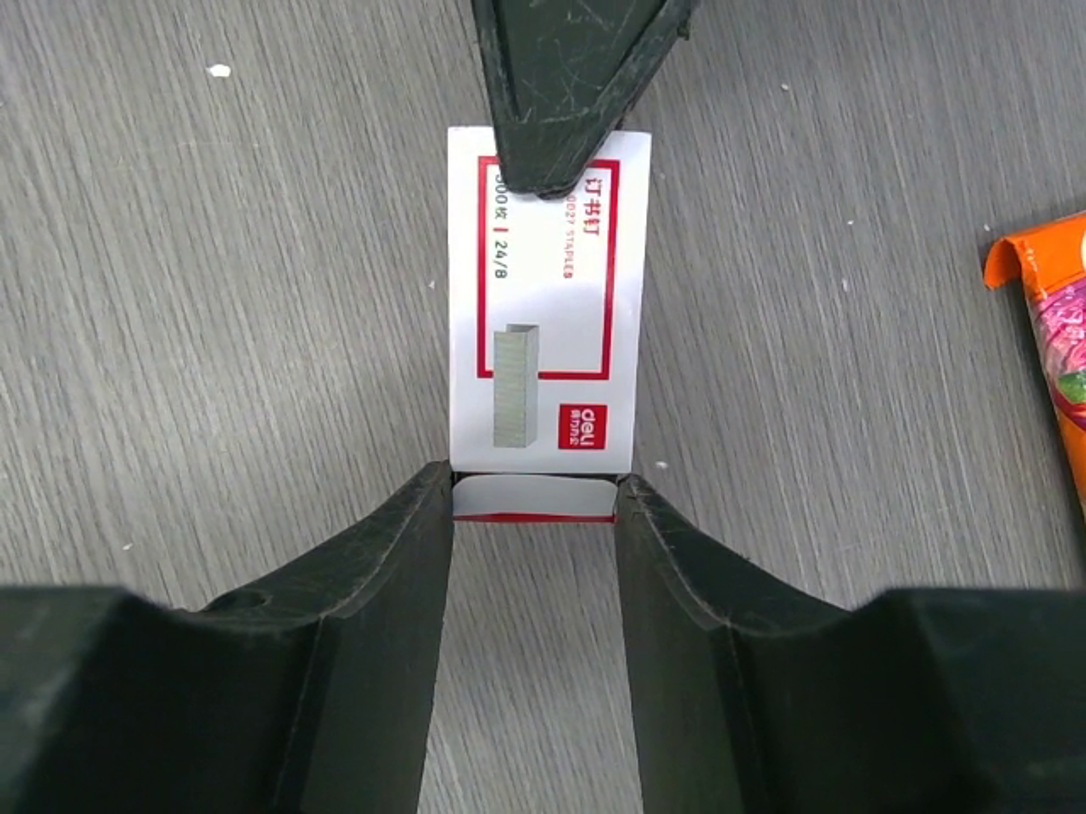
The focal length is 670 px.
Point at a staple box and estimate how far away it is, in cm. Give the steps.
Pixel: (547, 340)
Opposite edges: (448, 322), (638, 330)
Span in the image = √((638 - 448)² + (330 - 322)²) = 190 px
Actual span ≈ 3.9 cm
Distance from the camera = focal length × actual span / span in the image = 670 × 3.9 / 190 = 13.8 cm
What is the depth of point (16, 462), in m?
0.174
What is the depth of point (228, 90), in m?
0.184
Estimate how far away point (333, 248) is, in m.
0.191
